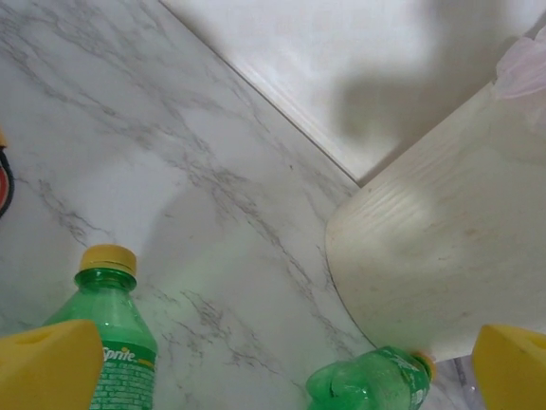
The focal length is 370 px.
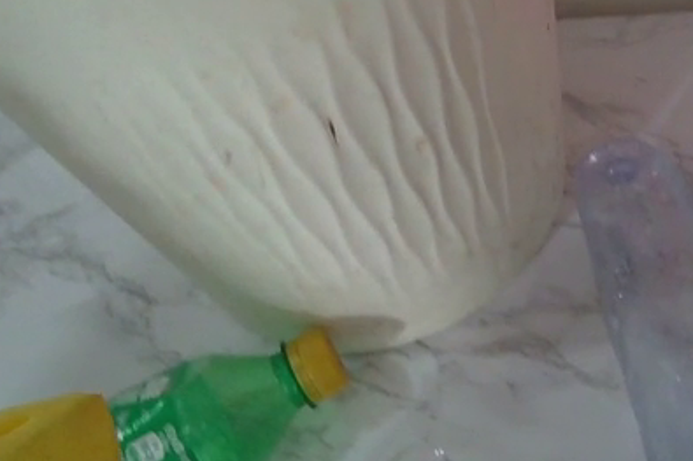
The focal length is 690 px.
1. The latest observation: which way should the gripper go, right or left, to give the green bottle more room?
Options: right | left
right
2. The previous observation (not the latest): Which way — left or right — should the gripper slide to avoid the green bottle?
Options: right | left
left
